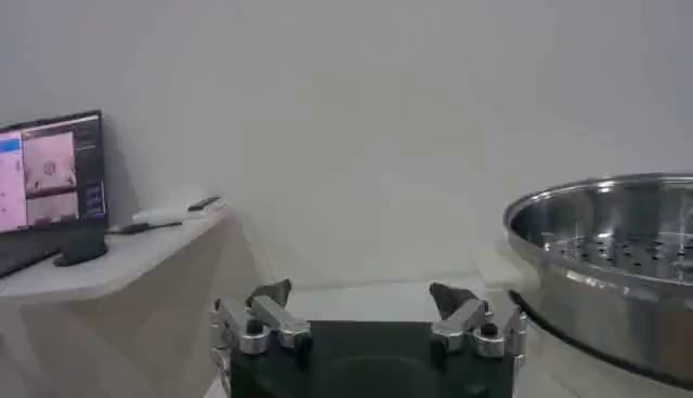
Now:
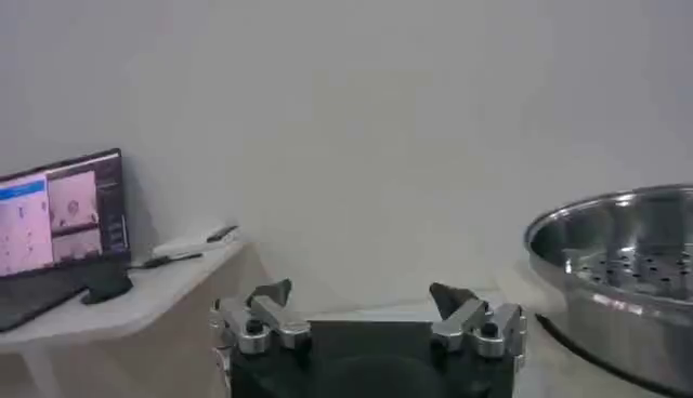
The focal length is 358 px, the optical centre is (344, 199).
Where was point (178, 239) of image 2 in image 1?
[158, 207]
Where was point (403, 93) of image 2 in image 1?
[395, 70]
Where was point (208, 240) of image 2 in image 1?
[189, 209]
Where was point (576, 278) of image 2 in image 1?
[552, 256]
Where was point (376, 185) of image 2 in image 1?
[363, 162]
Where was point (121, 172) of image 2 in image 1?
[101, 135]
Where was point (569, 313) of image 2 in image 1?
[542, 290]
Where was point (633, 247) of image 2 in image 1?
[610, 233]
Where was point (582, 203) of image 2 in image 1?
[564, 188]
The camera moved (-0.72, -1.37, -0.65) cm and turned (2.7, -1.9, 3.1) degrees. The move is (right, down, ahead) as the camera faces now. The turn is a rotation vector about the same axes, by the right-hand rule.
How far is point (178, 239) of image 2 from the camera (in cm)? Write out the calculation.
In image 1: (158, 207)
Lens distortion: small
With the camera's turn undone = (158, 207) rotated by (-2.7, 1.9, -3.1) degrees = (173, 233)
Disparity in y = 233 - 239 = -6 px, too small to triangulate
Depth by eye: about 82.4 cm
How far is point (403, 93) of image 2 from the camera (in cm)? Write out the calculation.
In image 1: (395, 70)
Lens distortion: small
With the camera's turn undone = (395, 70) rotated by (-2.7, 1.9, -3.1) degrees = (400, 85)
Disparity in y = 85 - 93 = -8 px, too small to triangulate
Depth by eye: about 69.6 cm
